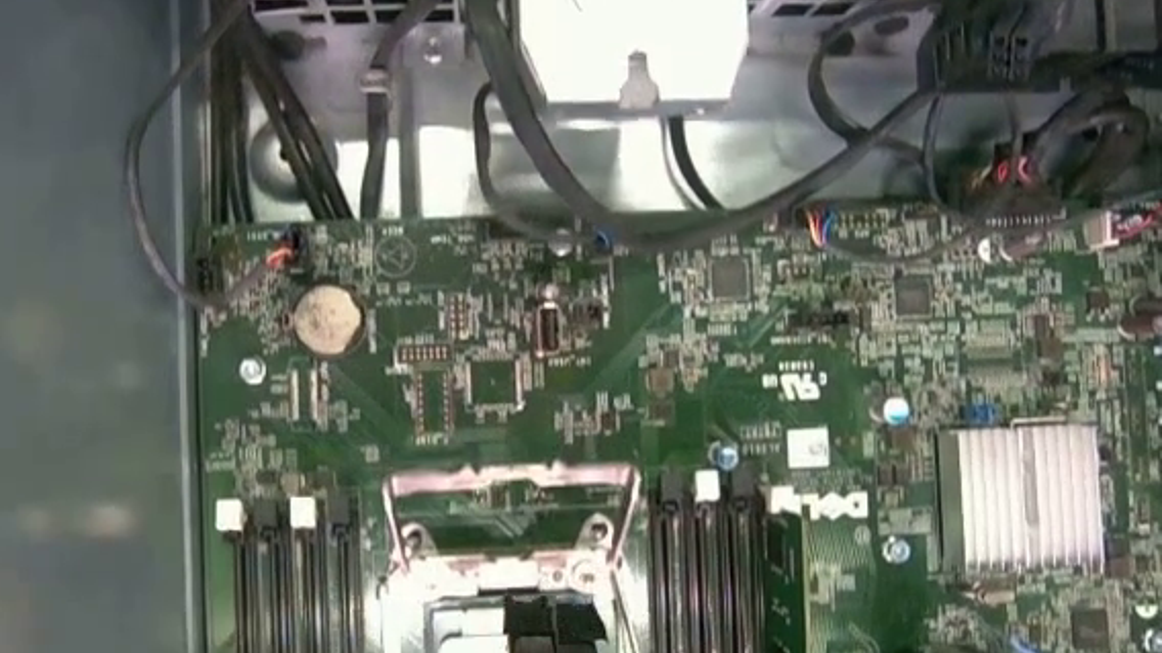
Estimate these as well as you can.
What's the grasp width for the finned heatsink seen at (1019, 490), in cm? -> ~5 centimetres
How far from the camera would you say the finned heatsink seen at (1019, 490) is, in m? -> ~0.25 metres
